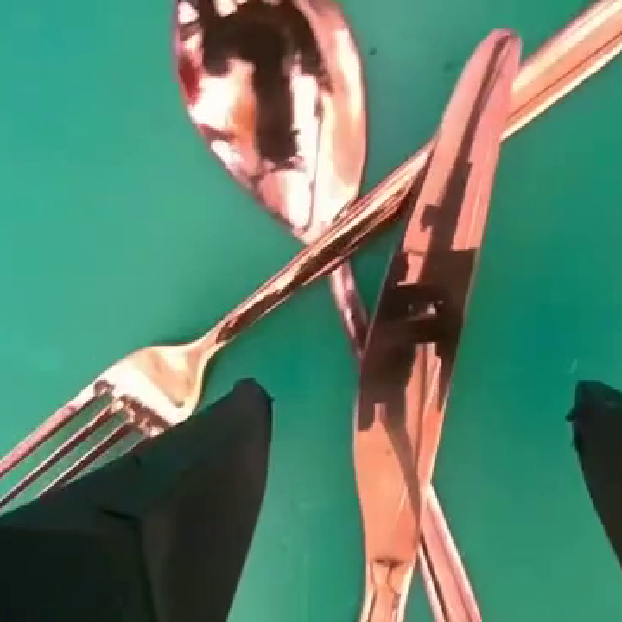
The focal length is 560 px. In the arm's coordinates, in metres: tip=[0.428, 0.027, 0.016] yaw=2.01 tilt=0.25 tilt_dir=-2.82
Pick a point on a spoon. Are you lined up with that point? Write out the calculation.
Spoon: pixel (270, 68)
Spot straight below the gripper: (423, 403)
Error right in the image ≈ -0.031 m
Error up in the image ≈ 0.069 m
Image right, in the arm's axes = (cos(yaw), sin(yaw)) = (cos(2.01), sin(2.01)) = (-0.425, 0.905)
Image up, in the arm's axes = (-sin(yaw), cos(yaw)) = (-0.905, -0.425)
Move = error right × image right + error up × image up = -0.031 × (-0.425, 0.905) + 0.069 × (-0.905, -0.425) = (-0.049, -0.057) m
New position = tip + move = (0.428, 0.027) + (-0.049, -0.057) = (0.379, -0.030) m
Distance to move = √((-0.049)² + (-0.057)²) = 0.075 m
Lined up (within 0.02 m)? 0.075 ≥ 0.02, so no
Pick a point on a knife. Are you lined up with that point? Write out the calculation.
Knife: pixel (408, 363)
Spot straight below the gripper: (423, 403)
Error right in the image ≈ -0.003 m
Error up in the image ≈ 0.009 m
Image right, in the arm's axes = (cos(yaw), sin(yaw)) = (cos(2.01), sin(2.01)) = (-0.425, 0.905)
Image up, in the arm's axes = (-sin(yaw), cos(yaw)) = (-0.905, -0.425)
Move = error right × image right + error up × image up = -0.003 × (-0.425, 0.905) + 0.009 × (-0.905, -0.425) = (-0.007, -0.007) m
New position = tip + move = (0.428, 0.027) + (-0.007, -0.007) = (0.421, 0.020) m
Distance to move = √((-0.007)² + (-0.007)²) = 0.010 m
Lined up (within 0.02 m)? 0.010 < 0.02, so yes
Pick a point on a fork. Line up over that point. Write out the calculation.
Fork: pixel (147, 389)
Spot straight below the gripper: (423, 403)
Error right in the image ≈ -0.060 m
Error up in the image ≈ 0.002 m
Image right, in the arm's axes = (cos(yaw), sin(yaw)) = (cos(2.01), sin(2.01)) = (-0.425, 0.905)
Image up, in the arm's axes = (-sin(yaw), cos(yaw)) = (-0.905, -0.425)
Move = error right × image right + error up × image up = -0.060 × (-0.425, 0.905) + 0.002 × (-0.905, -0.425) = (0.024, -0.055) m
New position = tip + move = (0.428, 0.027) + (0.024, -0.055) = (0.452, -0.028) m
Distance to move = √(0.024² + (-0.055)²) = 0.060 m
Already lined up (within 0.02 m)? 0.060 ≥ 0.02, so no
